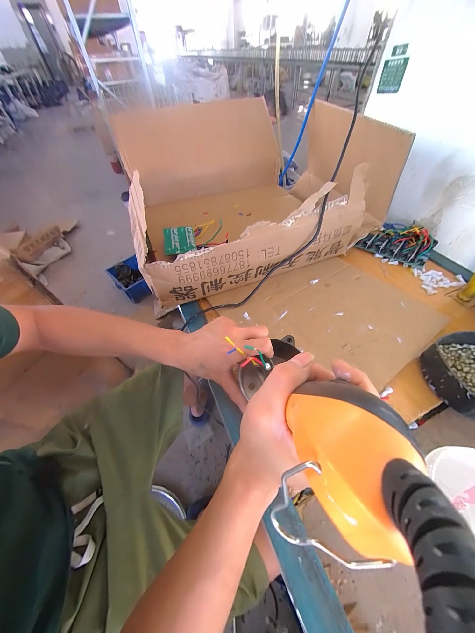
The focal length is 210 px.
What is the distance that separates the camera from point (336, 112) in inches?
20.03

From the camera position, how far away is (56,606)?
0.944 ft

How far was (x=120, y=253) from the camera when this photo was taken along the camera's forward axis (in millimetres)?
1971

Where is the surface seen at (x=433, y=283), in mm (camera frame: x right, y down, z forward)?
(438, -74, 478)

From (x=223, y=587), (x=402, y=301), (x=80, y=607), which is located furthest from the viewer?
(x=402, y=301)

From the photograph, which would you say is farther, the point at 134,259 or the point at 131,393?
the point at 134,259

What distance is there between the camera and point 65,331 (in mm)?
314

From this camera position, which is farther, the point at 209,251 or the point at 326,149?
the point at 326,149

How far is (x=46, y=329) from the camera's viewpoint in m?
0.310

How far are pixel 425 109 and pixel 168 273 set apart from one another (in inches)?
27.10

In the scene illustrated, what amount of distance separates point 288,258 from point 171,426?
510 millimetres

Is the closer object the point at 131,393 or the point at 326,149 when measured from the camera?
the point at 131,393

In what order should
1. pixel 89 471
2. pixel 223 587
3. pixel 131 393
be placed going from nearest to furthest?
pixel 223 587 → pixel 89 471 → pixel 131 393

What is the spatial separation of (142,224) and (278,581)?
1157mm

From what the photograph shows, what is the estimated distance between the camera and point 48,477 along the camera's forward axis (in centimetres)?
35.9

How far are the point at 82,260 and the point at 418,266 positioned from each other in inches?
89.85

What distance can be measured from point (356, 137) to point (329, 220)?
0.527 feet

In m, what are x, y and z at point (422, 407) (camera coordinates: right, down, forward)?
(0.275, 0.136, 0.318)

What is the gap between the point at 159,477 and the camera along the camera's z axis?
0.863m

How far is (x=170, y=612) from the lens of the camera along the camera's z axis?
0.168 m

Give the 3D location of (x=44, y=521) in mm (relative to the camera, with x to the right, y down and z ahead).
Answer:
(-290, 308, 321)

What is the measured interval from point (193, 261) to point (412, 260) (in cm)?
51.5

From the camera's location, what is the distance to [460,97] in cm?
42.9
